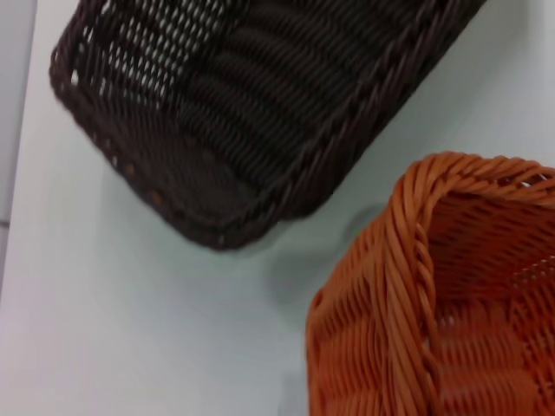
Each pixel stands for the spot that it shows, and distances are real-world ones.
The distance separating the spot at (448, 17) and the spot at (26, 234) is roughly 372 mm.
Seen from the camera, the spot at (143, 305) lies at a depth of 400 mm.
The estimated distance from the spot at (143, 305) to the spot at (279, 274) is 111 mm.
From the viewpoint of this photo, the spot at (448, 17) is 287 mm away.
From where the picture was taken, the spot at (233, 295) is about 375 mm away.
The direct distance between the spot at (127, 197) and the spot at (66, 192) works out to 63 mm.
The picture puts the spot at (66, 192) at a depth of 449 mm.
